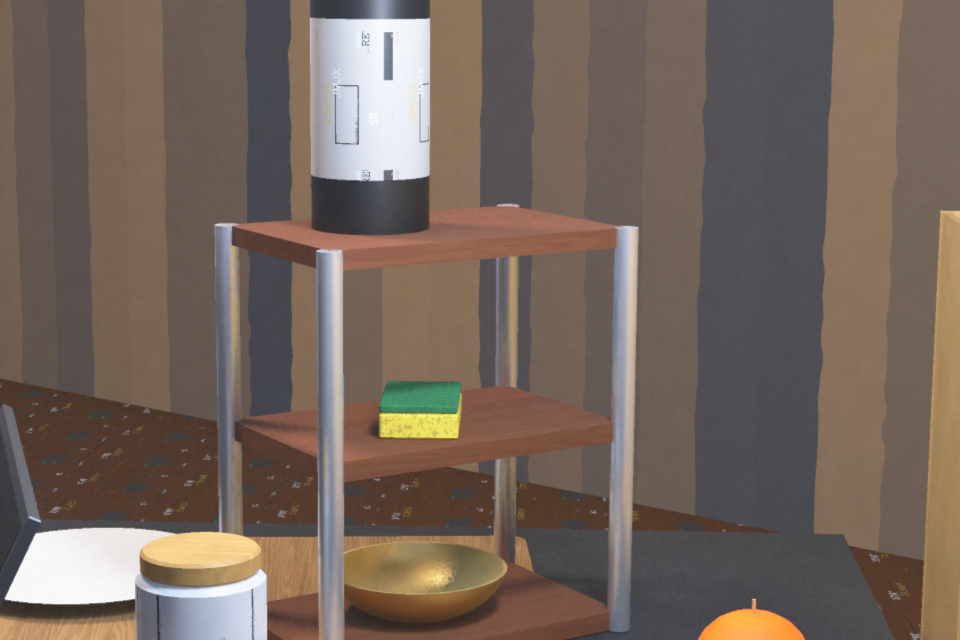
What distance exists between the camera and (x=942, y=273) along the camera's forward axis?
179.4cm

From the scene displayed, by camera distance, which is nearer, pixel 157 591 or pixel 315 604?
pixel 157 591

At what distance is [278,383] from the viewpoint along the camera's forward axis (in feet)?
16.260

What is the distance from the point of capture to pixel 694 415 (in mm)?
4234

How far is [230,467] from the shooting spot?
1545mm

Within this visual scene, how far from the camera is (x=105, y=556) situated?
1744mm

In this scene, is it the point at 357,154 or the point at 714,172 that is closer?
the point at 357,154

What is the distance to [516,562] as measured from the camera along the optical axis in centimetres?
174.9

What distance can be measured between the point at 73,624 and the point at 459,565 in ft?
1.003

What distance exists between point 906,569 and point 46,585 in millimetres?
2538

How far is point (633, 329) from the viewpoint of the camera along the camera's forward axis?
153.1 centimetres

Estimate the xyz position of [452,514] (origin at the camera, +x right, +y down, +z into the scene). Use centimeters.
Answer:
(-5.8, 40.9, 425.9)

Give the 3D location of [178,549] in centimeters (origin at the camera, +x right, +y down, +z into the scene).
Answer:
(-19.5, 14.8, 130.8)

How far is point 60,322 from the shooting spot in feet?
17.777

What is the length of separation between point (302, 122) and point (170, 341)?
74.3cm

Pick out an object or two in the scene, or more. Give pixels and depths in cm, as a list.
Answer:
- sponge (420, 410): 148.2 cm
- bowl (420, 576): 161.8 cm

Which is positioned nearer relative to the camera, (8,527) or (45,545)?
(8,527)

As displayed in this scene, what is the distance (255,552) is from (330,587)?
12.9cm
